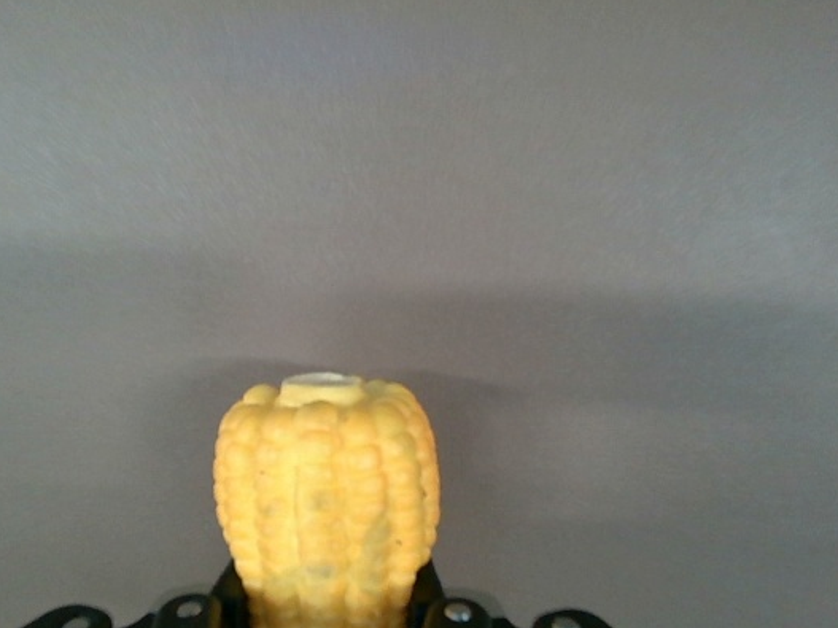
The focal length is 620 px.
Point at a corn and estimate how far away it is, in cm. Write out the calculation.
Position in the image: (325, 460)
Endpoints: (229, 546), (431, 546)
Apparent size = 431 - 229 = 202 px
Real size: about 4.1 cm
Depth = focal length * real size / apparent size = 620 * 4.1 / 202 = 12.6 cm
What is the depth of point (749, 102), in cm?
15.8
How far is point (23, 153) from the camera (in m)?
0.166
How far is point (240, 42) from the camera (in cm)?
16.0
